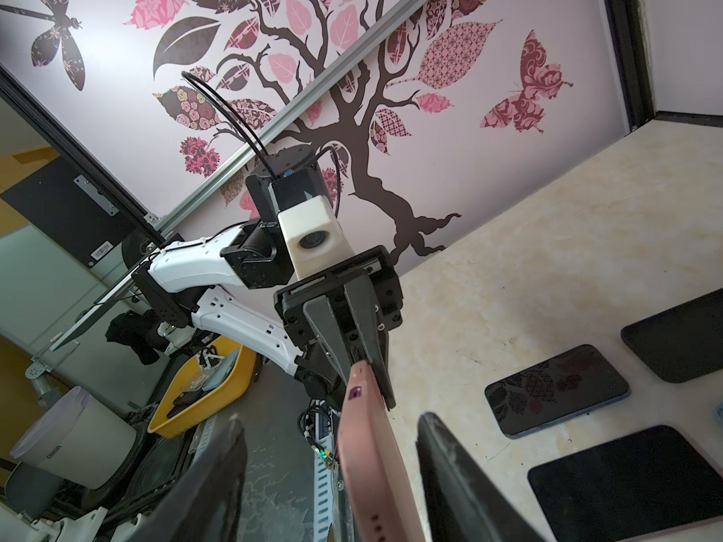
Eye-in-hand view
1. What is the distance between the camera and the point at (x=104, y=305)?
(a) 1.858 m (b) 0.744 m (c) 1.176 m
b
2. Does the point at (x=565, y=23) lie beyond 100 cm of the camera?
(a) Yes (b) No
b
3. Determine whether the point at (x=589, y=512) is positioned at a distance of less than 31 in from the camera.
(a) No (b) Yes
b
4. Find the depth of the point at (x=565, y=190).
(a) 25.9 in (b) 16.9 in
a
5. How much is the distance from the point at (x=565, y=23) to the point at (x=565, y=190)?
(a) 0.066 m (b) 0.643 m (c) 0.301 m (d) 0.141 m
c
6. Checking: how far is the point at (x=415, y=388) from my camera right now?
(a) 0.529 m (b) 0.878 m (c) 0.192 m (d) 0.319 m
a
